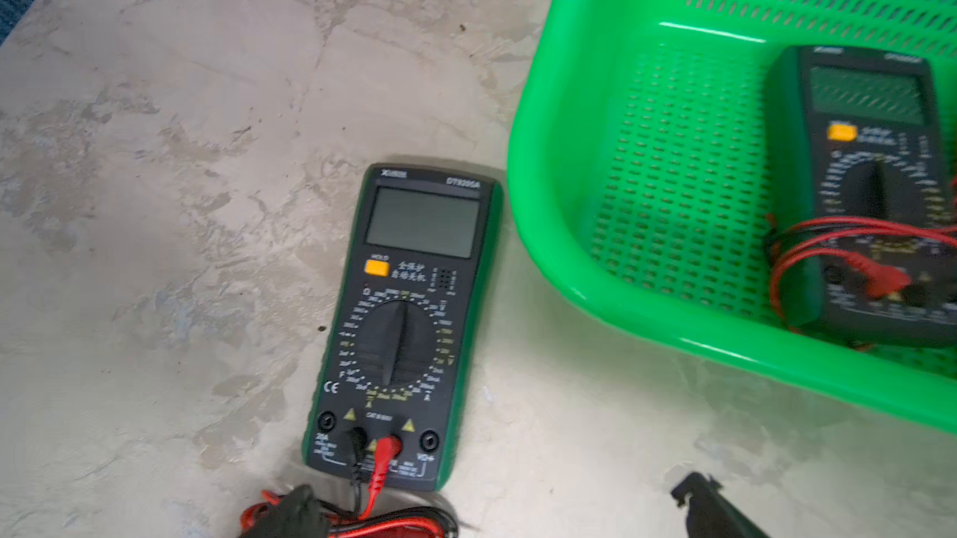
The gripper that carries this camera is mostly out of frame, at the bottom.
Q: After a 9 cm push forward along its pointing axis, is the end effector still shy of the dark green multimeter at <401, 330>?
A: yep
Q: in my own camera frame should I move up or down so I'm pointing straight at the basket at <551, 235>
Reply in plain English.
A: Shift up, then it points at the basket at <551, 235>.
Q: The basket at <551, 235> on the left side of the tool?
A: nope
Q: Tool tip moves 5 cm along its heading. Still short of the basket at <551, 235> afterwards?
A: yep
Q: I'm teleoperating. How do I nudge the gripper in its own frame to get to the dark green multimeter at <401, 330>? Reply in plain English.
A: Measured from the fingertips in the gripper's own frame, the dark green multimeter at <401, 330> lies 5.7 cm left, 2.1 cm down and 11.6 cm forward.
